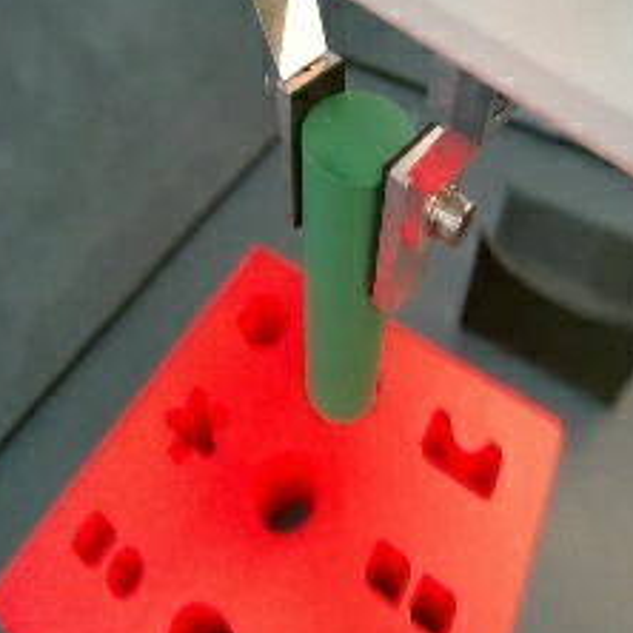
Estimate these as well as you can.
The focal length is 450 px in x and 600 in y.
Q1. Tell me the depth offset from the spot at pixel column 55, row 212 to the spot at pixel column 172, row 15. Answer in a sentence.
A1. Taking the spot at pixel column 55, row 212 as the reference, the spot at pixel column 172, row 15 is farther away by 2.7 in.

Q2. what depth is the spot at pixel column 206, row 29 at
Answer in a sentence.
A2. The camera is separated from the spot at pixel column 206, row 29 by 17.4 in.

Q3. Range to the spot at pixel column 620, row 412? Answer in a sentence.
A3. Seen from the camera, the spot at pixel column 620, row 412 lies at a depth of 12.4 in.

Q4. how much deeper in the frame is the spot at pixel column 440, row 343 than the spot at pixel column 226, row 406
Answer in a sentence.
A4. The spot at pixel column 440, row 343 is more remote from the camera than the spot at pixel column 226, row 406 by 3.1 in.

Q5. Give the 3D distance separating the spot at pixel column 55, row 212 and the spot at pixel column 440, row 343. Answer in a sentence.
A5. The Euclidean distance from the spot at pixel column 55, row 212 to the spot at pixel column 440, row 343 measures 12.3 in.

